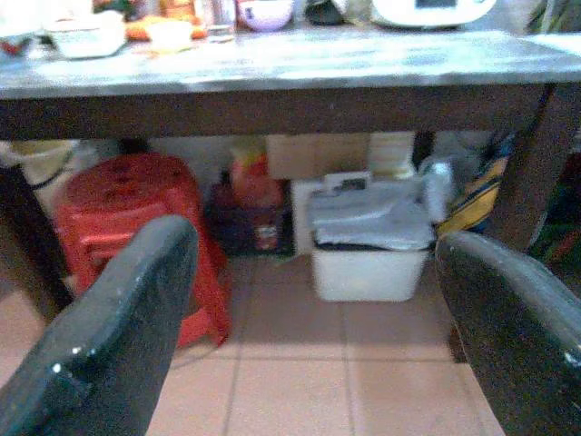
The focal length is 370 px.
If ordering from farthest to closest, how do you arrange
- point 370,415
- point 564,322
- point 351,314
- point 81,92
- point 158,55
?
point 351,314, point 370,415, point 158,55, point 81,92, point 564,322

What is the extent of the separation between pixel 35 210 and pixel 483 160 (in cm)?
134.1

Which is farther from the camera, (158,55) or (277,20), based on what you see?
(277,20)

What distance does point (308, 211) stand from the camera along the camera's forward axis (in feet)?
3.388

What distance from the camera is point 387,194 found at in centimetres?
106.8

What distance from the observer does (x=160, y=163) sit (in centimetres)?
88.4

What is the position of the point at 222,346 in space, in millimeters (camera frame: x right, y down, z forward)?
(-187, 344, 985)

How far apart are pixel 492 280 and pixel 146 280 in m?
0.070

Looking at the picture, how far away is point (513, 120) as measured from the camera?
54.7 centimetres

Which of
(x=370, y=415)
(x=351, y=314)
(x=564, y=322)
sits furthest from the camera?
(x=351, y=314)

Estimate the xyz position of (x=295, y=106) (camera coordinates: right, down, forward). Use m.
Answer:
(0.003, -0.164, 0.550)

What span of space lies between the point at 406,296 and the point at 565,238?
46.9 cm

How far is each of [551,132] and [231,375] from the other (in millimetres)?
833

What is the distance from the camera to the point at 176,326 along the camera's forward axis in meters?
0.087

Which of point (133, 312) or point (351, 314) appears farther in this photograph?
point (351, 314)

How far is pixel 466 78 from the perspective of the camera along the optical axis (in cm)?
48.9

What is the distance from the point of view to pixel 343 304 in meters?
1.092

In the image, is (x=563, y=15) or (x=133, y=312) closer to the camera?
(x=133, y=312)

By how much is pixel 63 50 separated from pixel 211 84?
363 millimetres

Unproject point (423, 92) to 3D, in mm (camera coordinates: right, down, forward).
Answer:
(184, -177, 524)

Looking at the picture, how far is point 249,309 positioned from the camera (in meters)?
1.085

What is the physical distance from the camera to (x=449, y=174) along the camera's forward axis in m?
1.134

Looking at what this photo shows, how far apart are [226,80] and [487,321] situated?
49.0 centimetres
